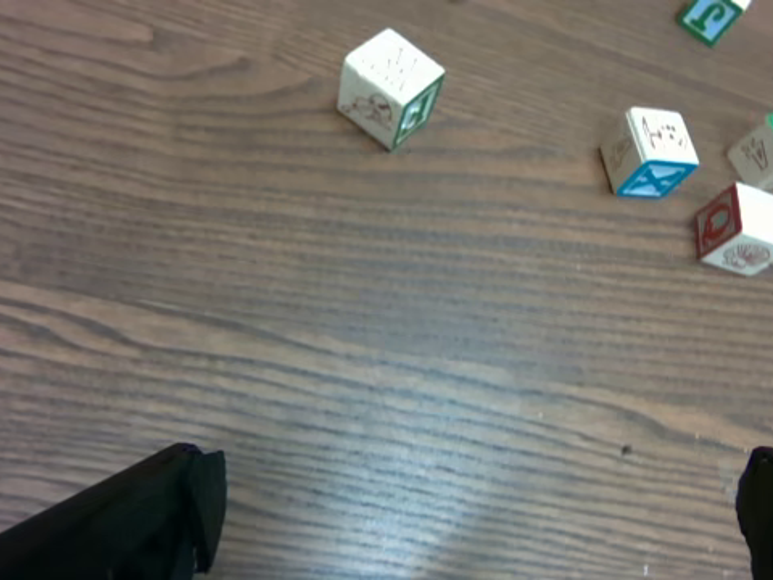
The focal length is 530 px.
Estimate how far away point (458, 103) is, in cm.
25.3
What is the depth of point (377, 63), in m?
0.207
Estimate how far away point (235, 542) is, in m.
0.152
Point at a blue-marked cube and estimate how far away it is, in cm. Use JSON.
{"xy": [649, 158], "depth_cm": 23.5}
